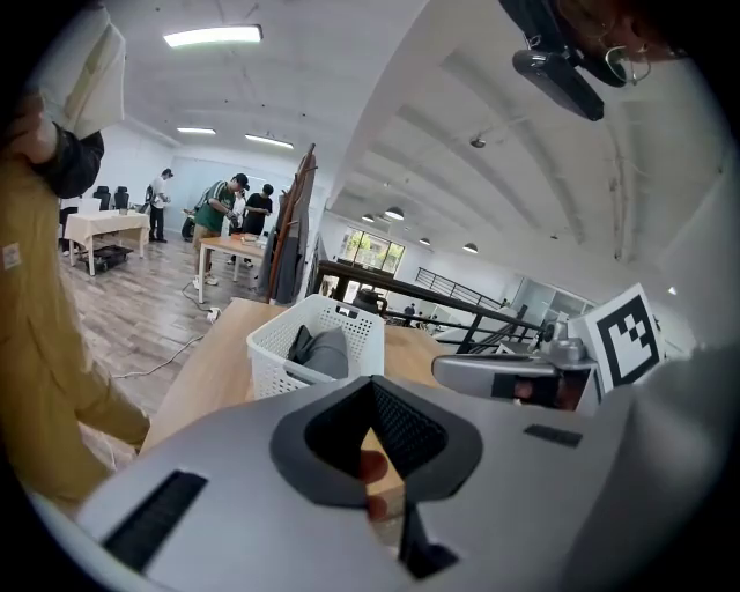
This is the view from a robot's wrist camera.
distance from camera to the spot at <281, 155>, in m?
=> roughly 3.760 m
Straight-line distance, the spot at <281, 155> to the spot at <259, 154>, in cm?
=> roughly 60.3 cm
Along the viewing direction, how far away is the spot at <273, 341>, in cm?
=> roughly 35.7 cm
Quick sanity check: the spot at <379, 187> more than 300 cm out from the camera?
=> yes
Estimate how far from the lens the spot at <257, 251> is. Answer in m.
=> roughly 1.650 m
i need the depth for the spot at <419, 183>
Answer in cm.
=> roughly 448.1 cm
